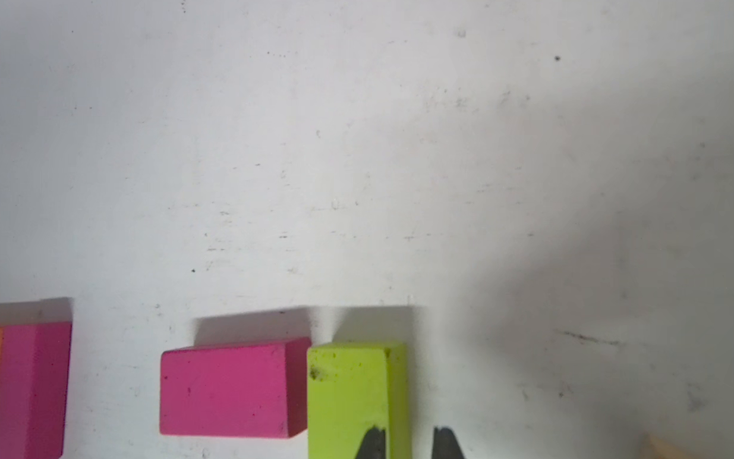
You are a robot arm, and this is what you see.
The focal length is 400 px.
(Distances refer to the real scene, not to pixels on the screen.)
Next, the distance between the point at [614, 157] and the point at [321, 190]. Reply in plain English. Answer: It comes to 10.0 cm.
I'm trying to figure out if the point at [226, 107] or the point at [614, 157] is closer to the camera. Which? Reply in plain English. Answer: It looks like the point at [614, 157] is nearer.
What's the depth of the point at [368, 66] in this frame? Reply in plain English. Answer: Its depth is about 15.2 cm.
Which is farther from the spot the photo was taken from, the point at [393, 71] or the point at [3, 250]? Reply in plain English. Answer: The point at [3, 250], by depth.
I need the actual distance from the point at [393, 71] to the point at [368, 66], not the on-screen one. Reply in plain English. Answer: It's about 1.1 cm.
